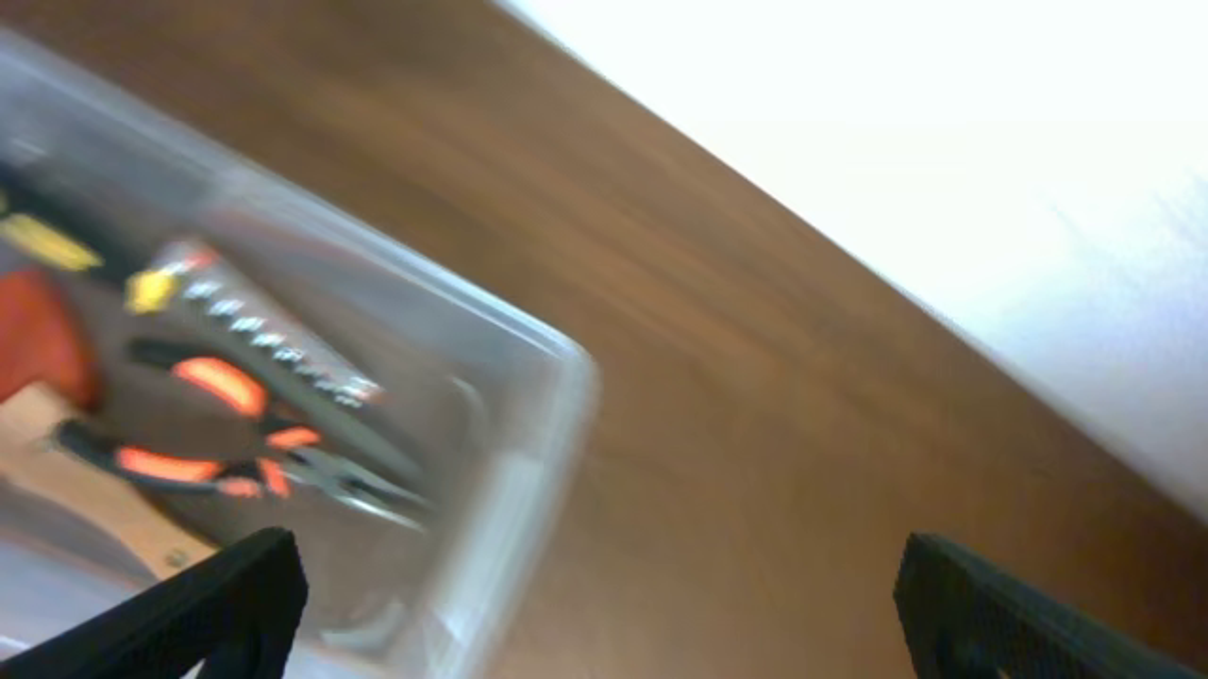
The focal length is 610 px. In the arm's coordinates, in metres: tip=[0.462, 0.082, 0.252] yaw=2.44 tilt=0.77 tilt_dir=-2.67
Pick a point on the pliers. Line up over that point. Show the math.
Pliers: pixel (176, 464)
Going straight down, the gripper lands at: (432, 519)
Gap right in the image ≈ -0.122 m
Gap up in the image ≈ 0.024 m
Image right, in the arm's axes = (cos(yaw), sin(yaw)) = (cos(2.44), sin(2.44)) = (-0.764, 0.645)
Image up, in the arm's axes = (-sin(yaw), cos(yaw)) = (-0.645, -0.764)
Move = gap right × image right + gap up × image up = -0.122 × (-0.764, 0.645) + 0.024 × (-0.645, -0.764) = (0.078, -0.097) m
Target = tip + move = (0.462, 0.082) + (0.078, -0.097) = (0.540, -0.015) m
Distance to move = √(0.078² + (-0.097)²) = 0.124 m
Lined up to begin with (within 0.02 m)? 0.124 ≥ 0.02, so no
